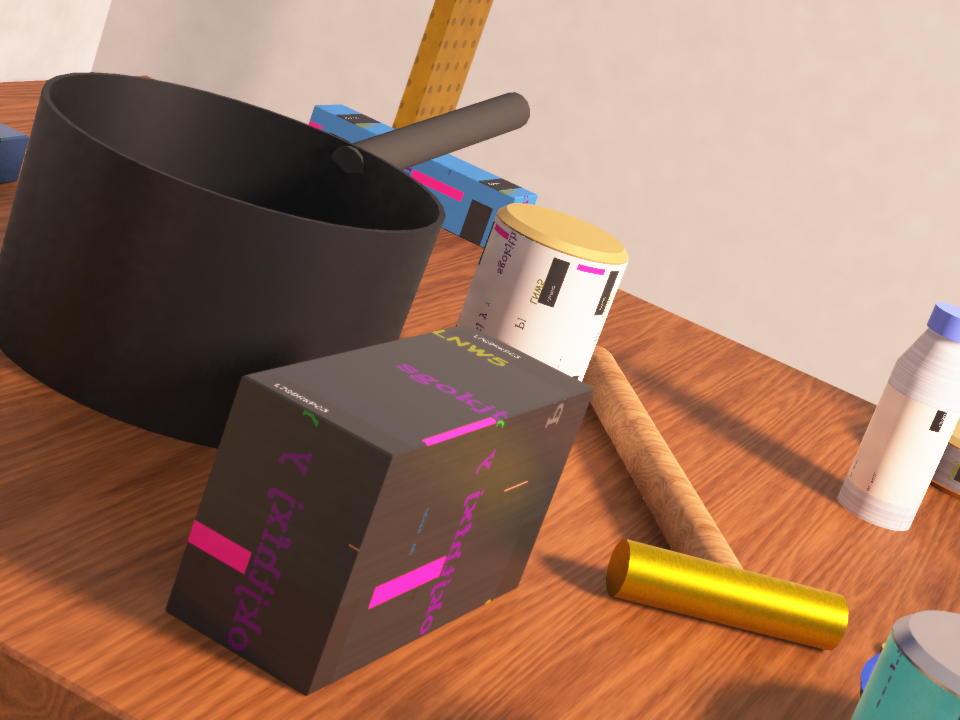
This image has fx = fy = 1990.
The spot at pixel (45, 216) lies at roughly 35 inches from the camera.
Measured from the camera, the pot @ (198, 266) is 34 inches away.
Comparing how far the box @ (373, 500) and the bottle @ (908, 427) are from the camera, the nearer is the box.
